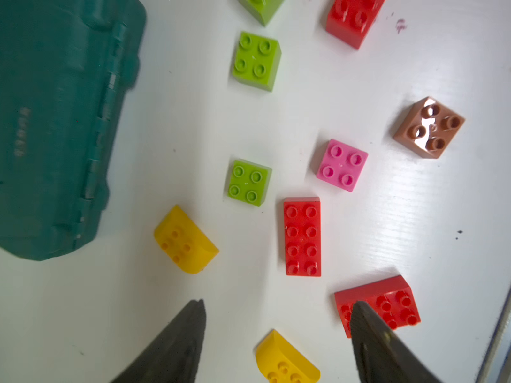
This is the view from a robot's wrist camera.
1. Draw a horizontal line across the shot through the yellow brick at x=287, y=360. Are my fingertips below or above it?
Above.
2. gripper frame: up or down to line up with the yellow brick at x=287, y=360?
down
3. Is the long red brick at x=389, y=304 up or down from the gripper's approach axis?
down
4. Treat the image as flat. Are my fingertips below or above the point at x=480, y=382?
Above.
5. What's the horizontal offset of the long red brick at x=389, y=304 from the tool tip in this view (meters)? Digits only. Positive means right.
0.092
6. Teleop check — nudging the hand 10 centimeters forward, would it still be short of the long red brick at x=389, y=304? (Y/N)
N.
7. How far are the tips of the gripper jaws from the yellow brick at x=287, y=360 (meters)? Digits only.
0.148
